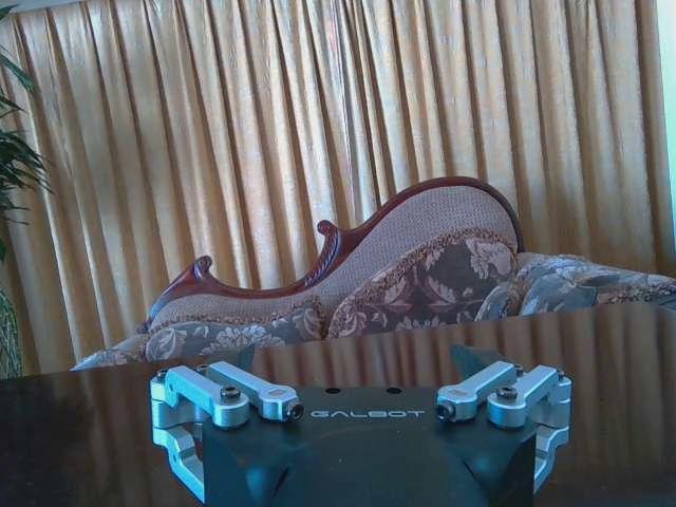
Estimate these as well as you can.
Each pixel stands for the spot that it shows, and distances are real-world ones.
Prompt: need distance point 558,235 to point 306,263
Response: Approx. 140.0 cm.

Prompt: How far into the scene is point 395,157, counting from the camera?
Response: Approx. 229.1 cm.

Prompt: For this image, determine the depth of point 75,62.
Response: Approx. 229.2 cm.

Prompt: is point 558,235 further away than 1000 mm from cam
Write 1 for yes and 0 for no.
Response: 1

